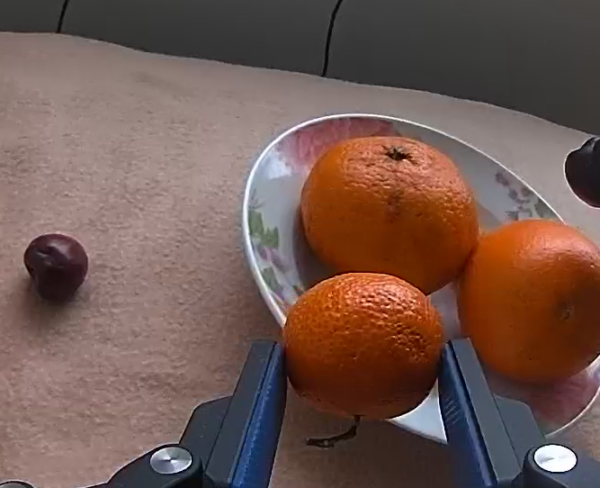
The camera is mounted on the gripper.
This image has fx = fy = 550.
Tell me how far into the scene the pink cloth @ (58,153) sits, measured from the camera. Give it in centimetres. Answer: 23 centimetres.
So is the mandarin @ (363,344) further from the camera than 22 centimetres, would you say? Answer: Nope.
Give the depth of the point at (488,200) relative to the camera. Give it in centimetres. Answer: 28 centimetres.
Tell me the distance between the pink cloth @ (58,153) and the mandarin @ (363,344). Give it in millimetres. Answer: 186 millimetres.
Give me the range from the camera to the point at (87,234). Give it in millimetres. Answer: 213 millimetres.
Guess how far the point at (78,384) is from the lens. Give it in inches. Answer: 7 inches.
